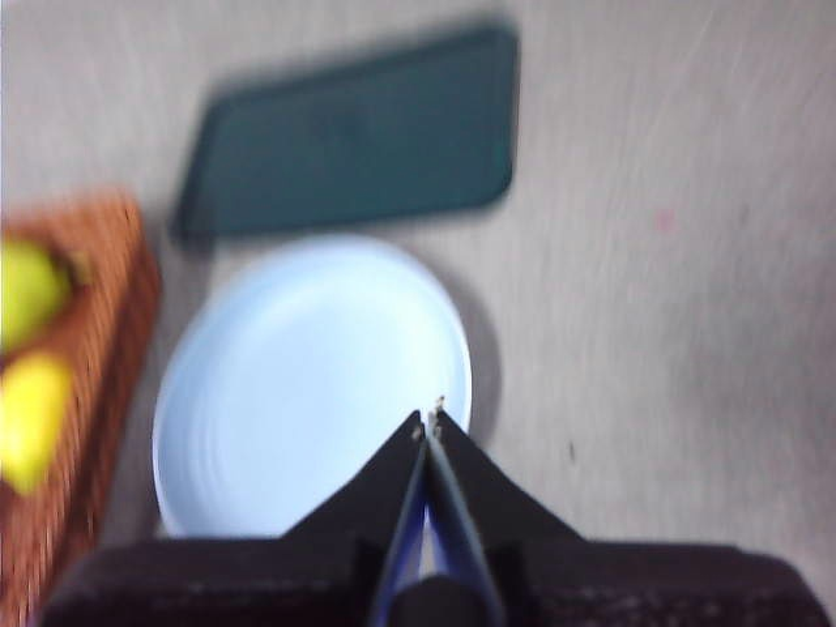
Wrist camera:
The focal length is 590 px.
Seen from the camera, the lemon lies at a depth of 36.7 cm.
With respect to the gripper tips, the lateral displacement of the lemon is 24.6 cm left.
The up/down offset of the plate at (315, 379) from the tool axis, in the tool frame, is 9.7 cm down.
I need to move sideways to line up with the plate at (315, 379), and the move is 7.0 cm left.
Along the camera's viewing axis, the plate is 36.0 cm out.
